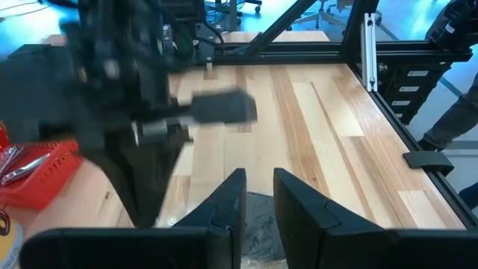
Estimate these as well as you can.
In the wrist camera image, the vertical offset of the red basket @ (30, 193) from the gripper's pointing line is 9.0 cm down.
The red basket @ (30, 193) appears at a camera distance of 25.9 cm.
